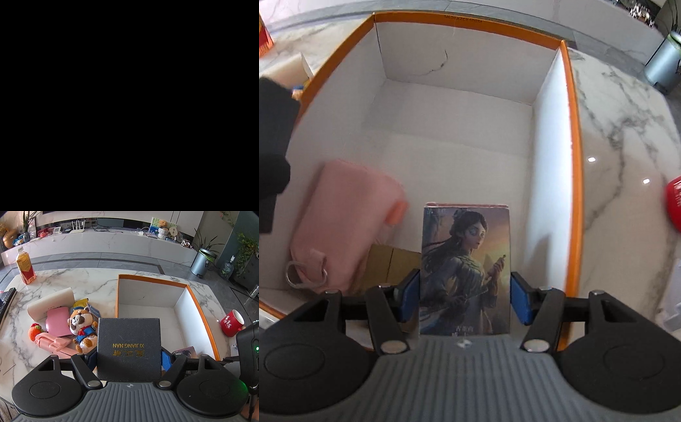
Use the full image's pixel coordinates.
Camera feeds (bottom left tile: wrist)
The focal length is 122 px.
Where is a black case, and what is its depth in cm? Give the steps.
Pixel: (128, 349)
Opposite edges: (97, 349), (160, 350)
Apparent size = √((160 − 97)² + (350 − 349)²) = 63 px
Actual size ≈ 6.1 cm
Distance from the camera = focal length × actual size / apparent size = 122 × 6.1 / 63 = 11.8 cm
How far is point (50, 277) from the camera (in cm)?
41.6
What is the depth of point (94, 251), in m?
1.37
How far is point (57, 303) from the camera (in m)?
0.30
